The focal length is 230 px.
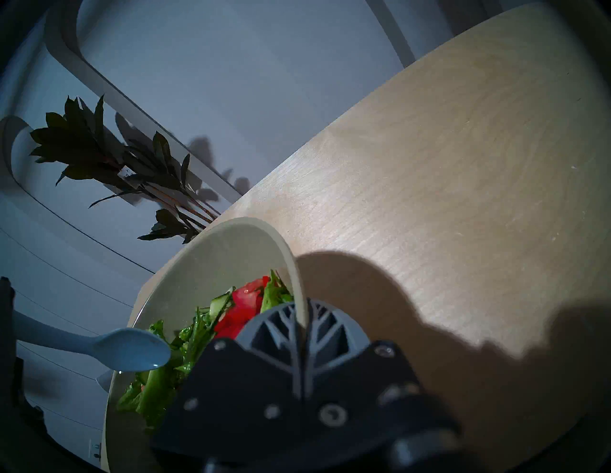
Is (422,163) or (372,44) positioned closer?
(422,163)

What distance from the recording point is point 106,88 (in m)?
1.045

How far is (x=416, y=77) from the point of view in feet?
0.969

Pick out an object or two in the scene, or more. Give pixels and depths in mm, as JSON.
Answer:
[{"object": "slim pale blue plastic utensil", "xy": [133, 351], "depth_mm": 142}]

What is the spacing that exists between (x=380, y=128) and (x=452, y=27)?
157.9 centimetres

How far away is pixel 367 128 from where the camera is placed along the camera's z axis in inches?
11.94

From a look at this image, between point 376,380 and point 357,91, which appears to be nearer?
point 376,380

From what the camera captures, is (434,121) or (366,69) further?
(366,69)

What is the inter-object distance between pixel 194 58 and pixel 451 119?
1.421 metres

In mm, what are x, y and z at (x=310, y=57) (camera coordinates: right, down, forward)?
(42, -931, 1112)

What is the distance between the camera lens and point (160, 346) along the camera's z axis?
150 millimetres

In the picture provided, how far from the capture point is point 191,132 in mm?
1375

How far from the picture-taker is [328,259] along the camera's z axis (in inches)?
8.82

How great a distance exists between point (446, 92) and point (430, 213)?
0.174 m

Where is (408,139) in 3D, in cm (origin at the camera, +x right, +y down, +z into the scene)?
(11.5, -10.4, 24.1)

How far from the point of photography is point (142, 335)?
14.8 cm

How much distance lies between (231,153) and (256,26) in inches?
29.50

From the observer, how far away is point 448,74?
0.254 m
